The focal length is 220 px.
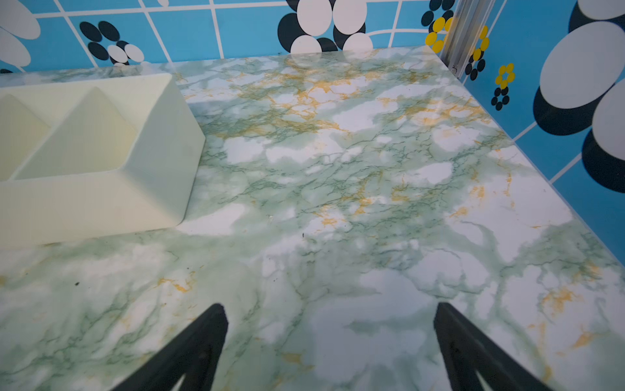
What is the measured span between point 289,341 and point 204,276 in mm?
78

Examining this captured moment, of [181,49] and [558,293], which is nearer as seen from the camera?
[558,293]

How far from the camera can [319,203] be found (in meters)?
0.203

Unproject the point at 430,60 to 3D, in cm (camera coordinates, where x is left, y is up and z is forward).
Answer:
(-18.2, 20.8, 37.2)

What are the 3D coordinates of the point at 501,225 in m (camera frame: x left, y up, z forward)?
(-0.155, -0.028, 0.190)

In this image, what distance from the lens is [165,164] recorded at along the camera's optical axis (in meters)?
0.182

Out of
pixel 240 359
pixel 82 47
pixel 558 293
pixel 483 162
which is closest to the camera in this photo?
pixel 240 359

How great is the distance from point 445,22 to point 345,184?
0.374 meters

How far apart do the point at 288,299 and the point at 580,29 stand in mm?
402

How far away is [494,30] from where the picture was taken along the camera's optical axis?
0.344m

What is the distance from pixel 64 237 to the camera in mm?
178

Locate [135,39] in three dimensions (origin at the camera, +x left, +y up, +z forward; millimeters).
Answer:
(304, 229, 352)

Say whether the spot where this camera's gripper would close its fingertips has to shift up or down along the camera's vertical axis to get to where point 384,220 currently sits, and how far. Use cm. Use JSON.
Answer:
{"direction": "up", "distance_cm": 2.7}

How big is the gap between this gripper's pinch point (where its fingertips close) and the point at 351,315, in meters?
0.065

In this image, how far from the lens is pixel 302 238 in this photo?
0.600 feet

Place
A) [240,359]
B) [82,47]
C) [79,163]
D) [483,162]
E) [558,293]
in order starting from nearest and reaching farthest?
[240,359]
[558,293]
[79,163]
[483,162]
[82,47]

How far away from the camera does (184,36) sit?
357mm

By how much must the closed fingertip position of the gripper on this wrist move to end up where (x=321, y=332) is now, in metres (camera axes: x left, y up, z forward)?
(0.002, -0.036, 0.050)

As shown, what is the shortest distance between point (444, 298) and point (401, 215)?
2.64 inches

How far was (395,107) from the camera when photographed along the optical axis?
0.957ft

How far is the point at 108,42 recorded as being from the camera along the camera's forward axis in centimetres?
35.1

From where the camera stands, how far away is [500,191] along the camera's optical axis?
0.696 ft

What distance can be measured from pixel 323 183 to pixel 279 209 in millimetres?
49

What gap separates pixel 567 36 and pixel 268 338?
16.78 inches

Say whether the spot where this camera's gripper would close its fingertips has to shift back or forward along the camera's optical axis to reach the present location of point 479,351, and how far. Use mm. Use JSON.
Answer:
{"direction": "back", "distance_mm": 27}

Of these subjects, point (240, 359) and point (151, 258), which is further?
point (151, 258)

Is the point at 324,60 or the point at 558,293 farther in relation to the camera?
the point at 324,60
